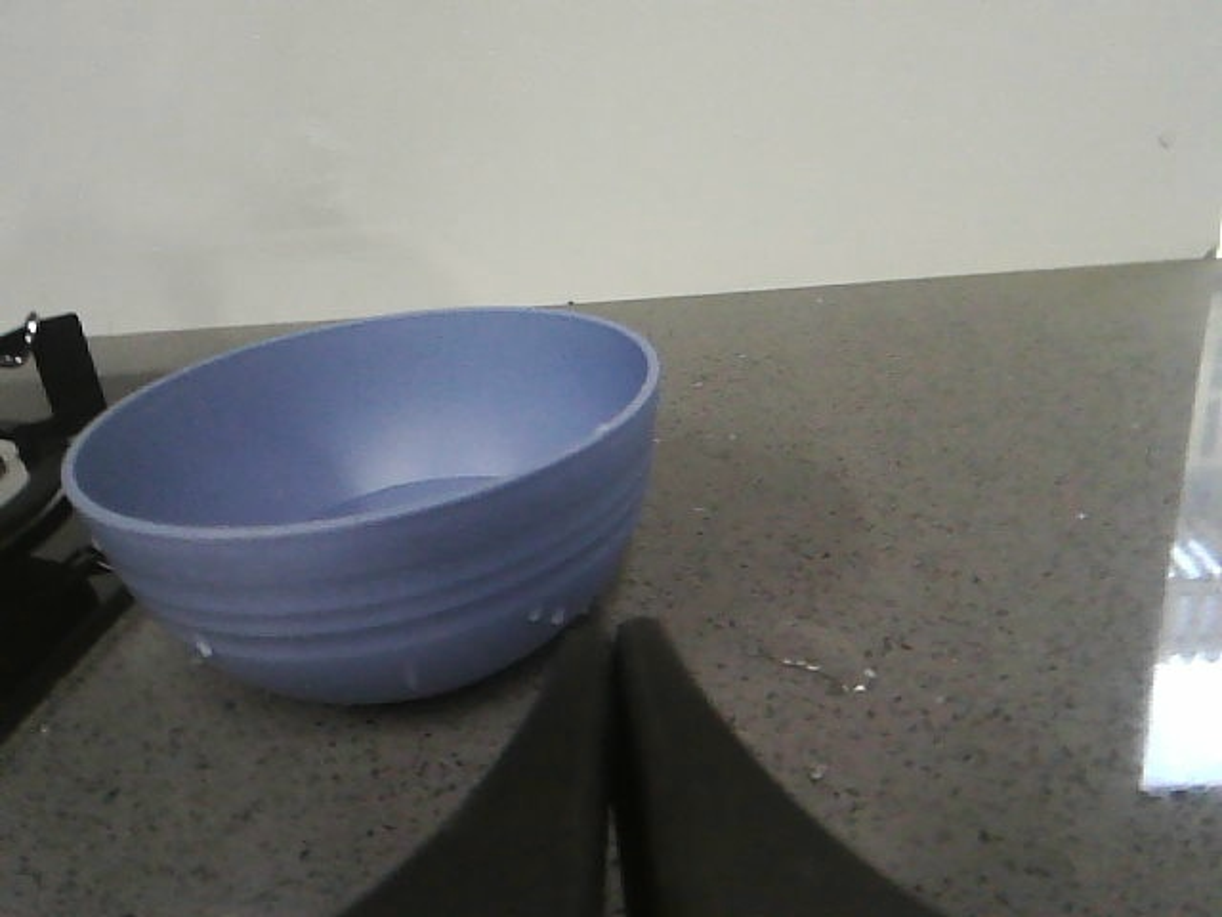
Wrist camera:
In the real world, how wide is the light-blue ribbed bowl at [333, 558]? 11.9 centimeters.
